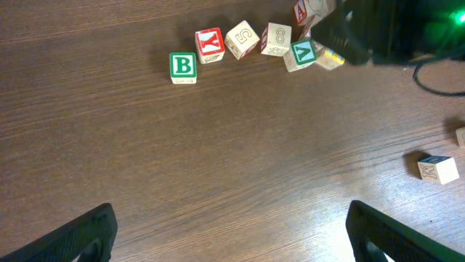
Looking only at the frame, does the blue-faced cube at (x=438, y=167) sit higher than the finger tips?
yes
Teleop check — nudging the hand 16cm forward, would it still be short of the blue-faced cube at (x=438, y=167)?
yes
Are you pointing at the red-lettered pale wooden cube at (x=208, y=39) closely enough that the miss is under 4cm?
no
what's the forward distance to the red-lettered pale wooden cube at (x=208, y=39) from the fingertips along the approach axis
22.9cm
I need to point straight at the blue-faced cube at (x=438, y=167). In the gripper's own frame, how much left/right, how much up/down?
28.4cm right; 11.5cm down
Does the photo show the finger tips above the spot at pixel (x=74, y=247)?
yes
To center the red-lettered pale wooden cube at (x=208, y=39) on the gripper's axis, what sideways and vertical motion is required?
2.9cm left; 4.7cm up
